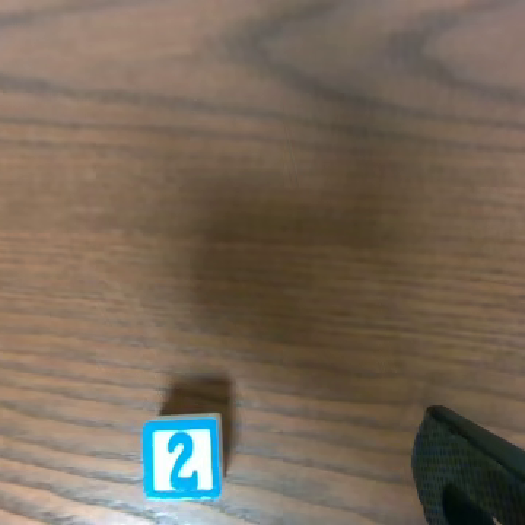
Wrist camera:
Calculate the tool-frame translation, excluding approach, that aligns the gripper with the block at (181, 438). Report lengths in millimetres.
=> Shift 4 millimetres to the left and 69 millimetres down.
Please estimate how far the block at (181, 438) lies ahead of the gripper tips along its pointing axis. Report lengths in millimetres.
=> That'd be 64 millimetres.
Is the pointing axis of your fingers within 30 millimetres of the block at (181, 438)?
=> No.
